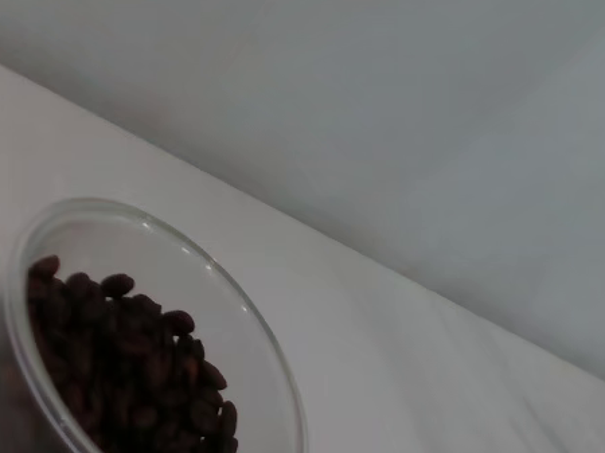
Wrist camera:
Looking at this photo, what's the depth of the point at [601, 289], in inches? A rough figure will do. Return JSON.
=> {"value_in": 29}
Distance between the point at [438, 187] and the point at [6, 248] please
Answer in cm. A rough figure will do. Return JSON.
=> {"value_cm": 33}
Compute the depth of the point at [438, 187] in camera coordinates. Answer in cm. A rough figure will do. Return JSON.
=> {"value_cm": 55}
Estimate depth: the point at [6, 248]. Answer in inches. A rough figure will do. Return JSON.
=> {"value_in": 11}
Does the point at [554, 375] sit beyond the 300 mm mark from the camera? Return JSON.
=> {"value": true}
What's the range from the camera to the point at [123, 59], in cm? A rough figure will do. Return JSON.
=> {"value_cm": 39}
